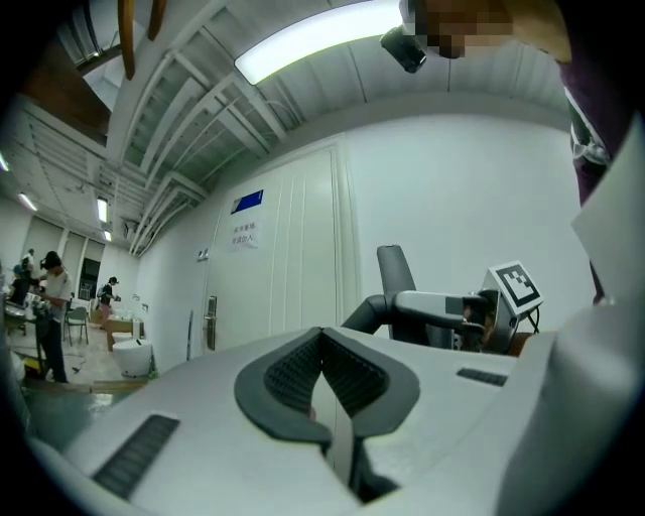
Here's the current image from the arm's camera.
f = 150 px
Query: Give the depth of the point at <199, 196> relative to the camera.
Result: Approx. 1.447 m.
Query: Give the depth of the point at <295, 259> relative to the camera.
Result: Approx. 0.712 m.
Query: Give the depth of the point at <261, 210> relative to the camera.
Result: Approx. 0.899 m.
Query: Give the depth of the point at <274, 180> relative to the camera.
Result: Approx. 0.941 m.
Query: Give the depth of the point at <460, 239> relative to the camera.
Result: Approx. 0.472 m.
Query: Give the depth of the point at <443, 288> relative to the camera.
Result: Approx. 0.459 m.
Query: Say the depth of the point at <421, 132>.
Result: Approx. 0.640 m.
